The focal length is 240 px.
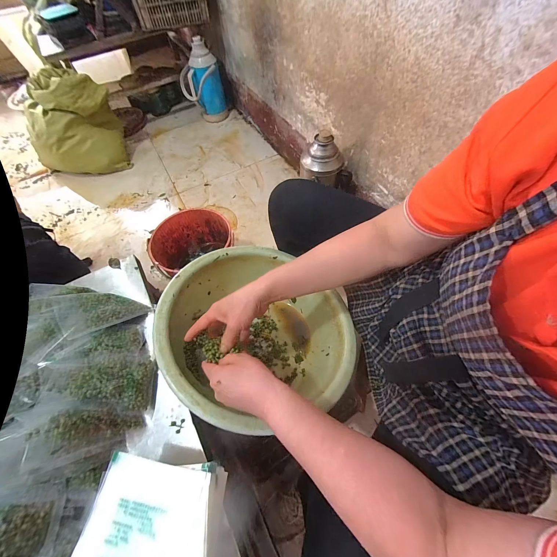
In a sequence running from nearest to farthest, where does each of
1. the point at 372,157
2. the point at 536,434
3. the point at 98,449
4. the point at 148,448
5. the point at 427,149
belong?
the point at 536,434 → the point at 98,449 → the point at 148,448 → the point at 427,149 → the point at 372,157

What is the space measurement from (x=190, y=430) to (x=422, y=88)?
2.787 ft

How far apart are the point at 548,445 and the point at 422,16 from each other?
763 millimetres

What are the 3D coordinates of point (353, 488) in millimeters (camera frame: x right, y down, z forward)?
(75, 209, 242)

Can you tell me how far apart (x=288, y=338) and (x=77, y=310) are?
424 millimetres

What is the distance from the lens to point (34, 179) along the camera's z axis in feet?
4.861

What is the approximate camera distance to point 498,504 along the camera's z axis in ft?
0.929

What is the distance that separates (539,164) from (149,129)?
208.1 cm

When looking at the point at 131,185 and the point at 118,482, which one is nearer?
the point at 118,482

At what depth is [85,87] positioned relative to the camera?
1.255 m

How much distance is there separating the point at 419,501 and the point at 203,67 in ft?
6.482

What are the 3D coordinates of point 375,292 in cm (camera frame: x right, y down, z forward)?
(19.6, 2.9, 49.4)

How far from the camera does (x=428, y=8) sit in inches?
19.67

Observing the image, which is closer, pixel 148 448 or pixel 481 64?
pixel 148 448

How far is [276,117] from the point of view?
126.9cm

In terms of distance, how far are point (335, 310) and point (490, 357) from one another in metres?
0.351

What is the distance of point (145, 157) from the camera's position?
58.92 inches

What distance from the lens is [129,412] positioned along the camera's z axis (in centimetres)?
34.5

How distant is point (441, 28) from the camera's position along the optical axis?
49.3 cm

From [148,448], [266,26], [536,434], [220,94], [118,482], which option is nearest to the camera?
[536,434]

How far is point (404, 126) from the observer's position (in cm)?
66.5

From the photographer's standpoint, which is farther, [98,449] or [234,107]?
[234,107]

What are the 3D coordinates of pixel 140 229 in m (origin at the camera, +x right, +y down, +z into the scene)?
(-0.694, -0.244, 1.222)
